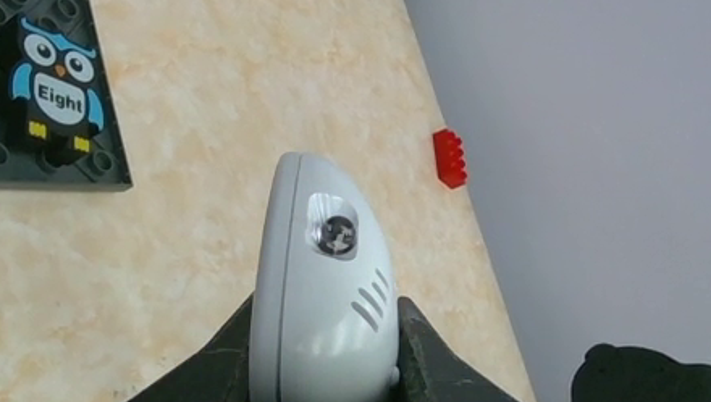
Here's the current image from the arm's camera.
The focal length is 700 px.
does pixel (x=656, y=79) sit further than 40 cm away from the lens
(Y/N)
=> Y
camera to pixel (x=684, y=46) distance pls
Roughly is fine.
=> Pixel (x=684, y=46) sits about 81 cm away.
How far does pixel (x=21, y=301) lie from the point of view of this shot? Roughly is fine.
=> Estimated at 33 cm.
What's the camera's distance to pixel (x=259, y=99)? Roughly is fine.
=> Estimated at 56 cm.
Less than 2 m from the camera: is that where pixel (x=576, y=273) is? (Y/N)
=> Y
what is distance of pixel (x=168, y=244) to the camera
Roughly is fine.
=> Maybe 42 cm.
